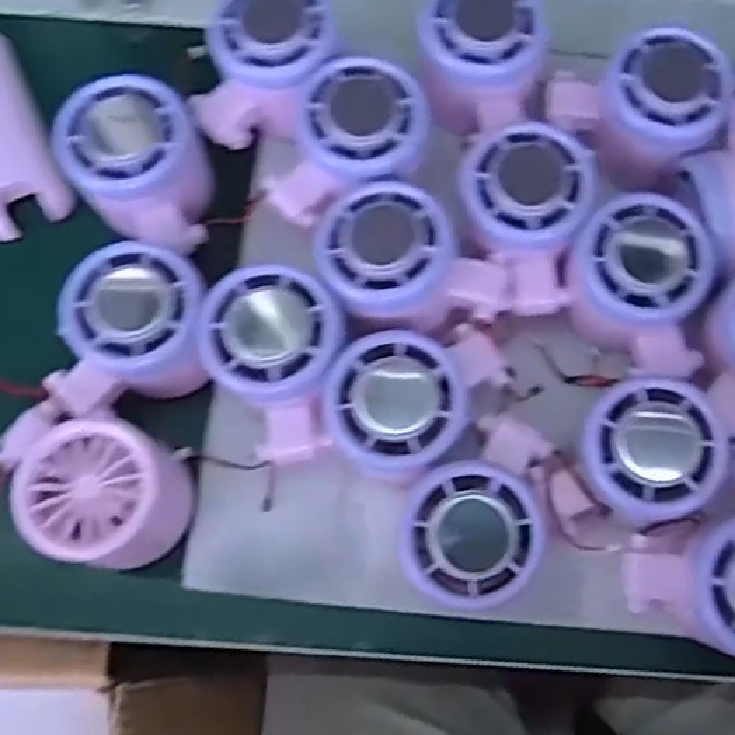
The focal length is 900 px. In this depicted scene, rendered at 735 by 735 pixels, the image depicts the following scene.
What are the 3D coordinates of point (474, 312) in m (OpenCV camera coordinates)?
(0.046, -0.023, 0.370)

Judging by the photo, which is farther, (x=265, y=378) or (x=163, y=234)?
(x=163, y=234)

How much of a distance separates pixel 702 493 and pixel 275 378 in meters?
0.17

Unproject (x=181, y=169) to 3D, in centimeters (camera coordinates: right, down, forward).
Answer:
(-7.9, -8.6, 40.0)

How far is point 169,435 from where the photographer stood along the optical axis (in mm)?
401

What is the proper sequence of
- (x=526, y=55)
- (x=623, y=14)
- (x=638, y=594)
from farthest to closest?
(x=623, y=14) > (x=526, y=55) > (x=638, y=594)

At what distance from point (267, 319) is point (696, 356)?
7.00 inches

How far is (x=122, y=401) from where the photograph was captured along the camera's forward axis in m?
0.40

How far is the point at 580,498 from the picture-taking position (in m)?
0.35

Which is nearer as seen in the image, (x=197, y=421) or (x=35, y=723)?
(x=197, y=421)

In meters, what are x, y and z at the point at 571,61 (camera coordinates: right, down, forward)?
(0.096, -0.142, 0.410)

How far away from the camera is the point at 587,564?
14.47 inches

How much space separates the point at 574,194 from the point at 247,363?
0.491 ft

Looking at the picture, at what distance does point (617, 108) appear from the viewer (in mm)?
374

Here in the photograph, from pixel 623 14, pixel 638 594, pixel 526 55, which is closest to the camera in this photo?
pixel 638 594

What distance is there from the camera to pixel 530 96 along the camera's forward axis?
40.7 centimetres

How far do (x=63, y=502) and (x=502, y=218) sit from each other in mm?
205

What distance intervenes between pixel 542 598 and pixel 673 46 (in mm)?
246

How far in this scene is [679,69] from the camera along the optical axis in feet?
1.23

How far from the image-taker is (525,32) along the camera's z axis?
15.21 inches

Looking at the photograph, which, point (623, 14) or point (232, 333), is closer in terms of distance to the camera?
point (232, 333)

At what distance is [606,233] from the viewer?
359 millimetres

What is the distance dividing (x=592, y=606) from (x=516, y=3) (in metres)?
0.26
